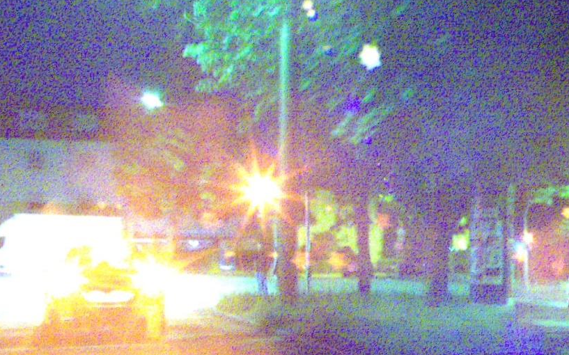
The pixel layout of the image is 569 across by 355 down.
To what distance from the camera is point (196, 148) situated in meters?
37.0

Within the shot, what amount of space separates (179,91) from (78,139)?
609 inches

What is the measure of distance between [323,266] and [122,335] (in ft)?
187

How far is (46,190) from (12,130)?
566 cm

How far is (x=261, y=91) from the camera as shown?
57.2ft

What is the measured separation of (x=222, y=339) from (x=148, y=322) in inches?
84.8

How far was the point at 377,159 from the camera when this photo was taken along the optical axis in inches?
683

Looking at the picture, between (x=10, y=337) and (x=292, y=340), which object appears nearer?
(x=292, y=340)

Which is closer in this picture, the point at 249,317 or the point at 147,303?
the point at 147,303

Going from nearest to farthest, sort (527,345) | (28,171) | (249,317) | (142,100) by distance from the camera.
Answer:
(527,345)
(249,317)
(142,100)
(28,171)

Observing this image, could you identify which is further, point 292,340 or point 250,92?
point 250,92

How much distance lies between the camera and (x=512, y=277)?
1978 centimetres

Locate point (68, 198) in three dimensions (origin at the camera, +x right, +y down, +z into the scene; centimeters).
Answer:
(-1415, 150, 4979)

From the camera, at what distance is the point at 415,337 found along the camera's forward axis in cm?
901

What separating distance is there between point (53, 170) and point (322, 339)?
4268 centimetres

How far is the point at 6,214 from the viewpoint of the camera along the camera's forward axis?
1940 inches

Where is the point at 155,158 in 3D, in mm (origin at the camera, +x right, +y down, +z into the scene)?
(-6284, -870, 36785)

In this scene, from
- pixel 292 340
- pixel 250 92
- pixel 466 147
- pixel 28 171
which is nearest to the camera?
pixel 292 340

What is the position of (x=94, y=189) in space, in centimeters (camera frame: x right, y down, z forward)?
(-1259, 91, 5001)

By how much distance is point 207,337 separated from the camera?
12.7 m

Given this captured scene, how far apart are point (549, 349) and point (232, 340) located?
5.35 meters

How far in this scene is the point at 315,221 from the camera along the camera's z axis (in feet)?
233

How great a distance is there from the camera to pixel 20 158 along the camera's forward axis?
4971cm
